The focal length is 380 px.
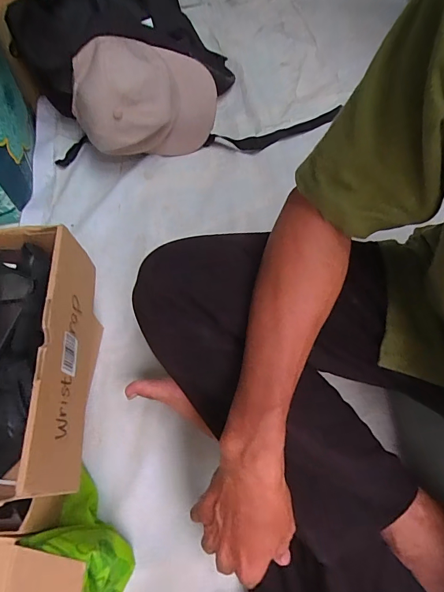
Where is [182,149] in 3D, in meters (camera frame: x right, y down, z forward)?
(-0.075, -0.280, 0.724)

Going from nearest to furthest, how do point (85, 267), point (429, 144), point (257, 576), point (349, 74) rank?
1. point (429, 144)
2. point (257, 576)
3. point (85, 267)
4. point (349, 74)

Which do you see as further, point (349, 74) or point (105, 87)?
point (349, 74)

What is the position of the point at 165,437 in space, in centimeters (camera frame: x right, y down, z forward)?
(-7.2, 18.0, 49.3)

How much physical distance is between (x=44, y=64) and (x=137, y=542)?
771 millimetres

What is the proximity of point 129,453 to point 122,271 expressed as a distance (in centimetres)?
26.1

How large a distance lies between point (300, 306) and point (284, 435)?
10.7 cm

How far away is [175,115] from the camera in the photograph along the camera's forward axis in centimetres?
64.7

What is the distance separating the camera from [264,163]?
0.71 meters

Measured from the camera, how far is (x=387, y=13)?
99.7 cm

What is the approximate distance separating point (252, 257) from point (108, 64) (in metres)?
0.41

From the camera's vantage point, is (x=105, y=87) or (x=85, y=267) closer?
(x=85, y=267)

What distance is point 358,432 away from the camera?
0.42 m

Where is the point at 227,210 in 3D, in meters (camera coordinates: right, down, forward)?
(0.009, -0.149, 0.664)

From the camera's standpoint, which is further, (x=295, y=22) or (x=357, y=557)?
(x=295, y=22)

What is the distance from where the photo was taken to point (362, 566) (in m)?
0.36

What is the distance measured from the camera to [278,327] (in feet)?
1.09

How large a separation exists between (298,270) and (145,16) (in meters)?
0.60

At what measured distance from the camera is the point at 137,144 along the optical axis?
651 millimetres

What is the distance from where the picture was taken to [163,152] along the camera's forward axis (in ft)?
2.34

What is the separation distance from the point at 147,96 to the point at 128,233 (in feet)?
0.72

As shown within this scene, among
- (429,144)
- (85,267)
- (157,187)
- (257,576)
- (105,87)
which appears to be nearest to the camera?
(429,144)

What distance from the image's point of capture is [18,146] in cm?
62.9
